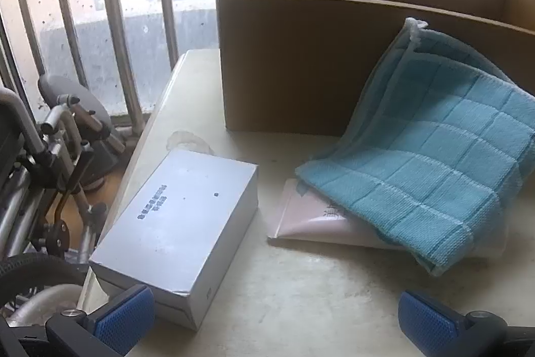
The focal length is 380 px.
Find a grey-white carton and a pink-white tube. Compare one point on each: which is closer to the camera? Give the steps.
Grey-white carton: pixel (179, 233), depth: about 18.4 cm
Pink-white tube: pixel (316, 222), depth: about 22.0 cm
Compare the depths: 18.4 < 22.0
Closer to the camera: grey-white carton
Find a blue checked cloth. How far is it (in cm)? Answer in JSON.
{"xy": [437, 167], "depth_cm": 20.9}
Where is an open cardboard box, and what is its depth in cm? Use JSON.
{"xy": [301, 61], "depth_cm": 25.3}
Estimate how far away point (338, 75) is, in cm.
25.9
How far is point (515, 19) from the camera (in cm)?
38.7
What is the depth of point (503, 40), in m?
0.22
